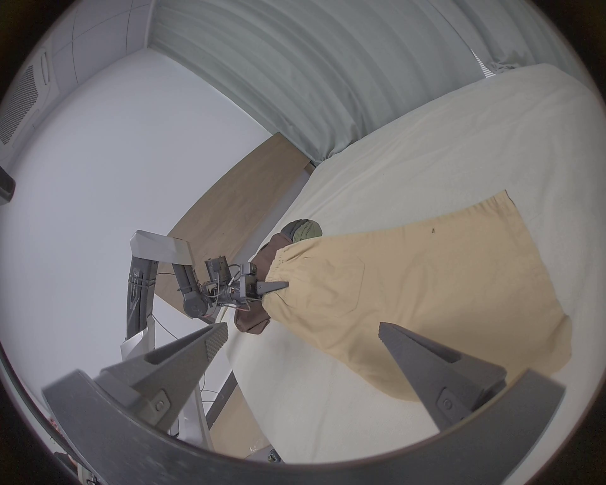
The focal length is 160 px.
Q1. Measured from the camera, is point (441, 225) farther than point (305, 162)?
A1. No

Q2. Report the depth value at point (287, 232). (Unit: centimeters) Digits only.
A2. 64.1

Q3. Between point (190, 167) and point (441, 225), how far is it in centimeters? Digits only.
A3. 129.8

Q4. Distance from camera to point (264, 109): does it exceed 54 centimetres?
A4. Yes

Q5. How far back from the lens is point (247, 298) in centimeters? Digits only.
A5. 32.8

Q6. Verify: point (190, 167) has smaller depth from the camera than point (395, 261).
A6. No

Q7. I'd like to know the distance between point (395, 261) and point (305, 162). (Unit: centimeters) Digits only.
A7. 133.5

